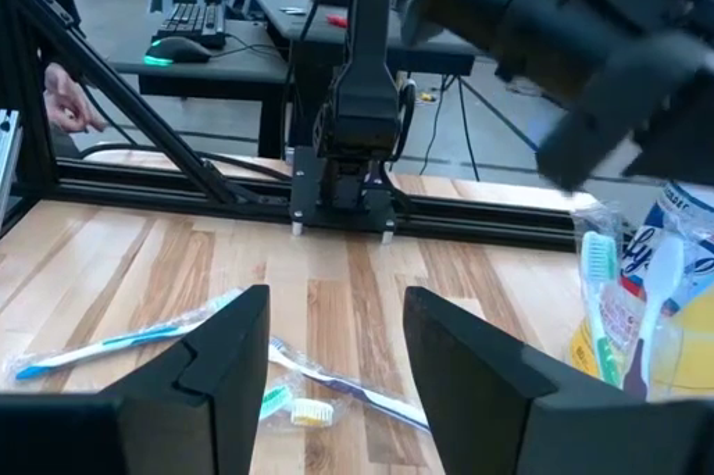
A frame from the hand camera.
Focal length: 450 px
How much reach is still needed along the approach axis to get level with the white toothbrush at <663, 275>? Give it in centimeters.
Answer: 10.4 centimeters
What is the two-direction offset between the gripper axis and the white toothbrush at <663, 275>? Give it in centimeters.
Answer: 17.3 centimeters right, 4.6 centimeters down
